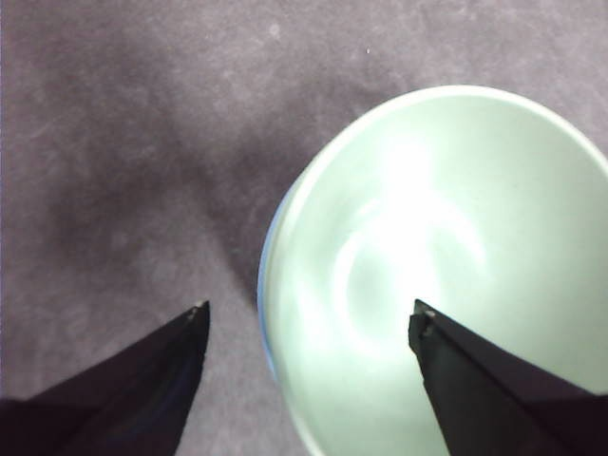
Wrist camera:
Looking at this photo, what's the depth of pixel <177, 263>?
The depth is 20.4 centimeters.
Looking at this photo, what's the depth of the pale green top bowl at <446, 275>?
The depth is 22.2 centimeters.
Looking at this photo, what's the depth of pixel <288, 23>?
The depth is 23.9 centimeters.
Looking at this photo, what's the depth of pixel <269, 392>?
The depth is 20.5 centimeters.
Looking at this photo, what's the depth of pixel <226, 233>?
The depth is 21.2 centimeters.
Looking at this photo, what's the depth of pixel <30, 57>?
The depth is 20.3 centimeters.
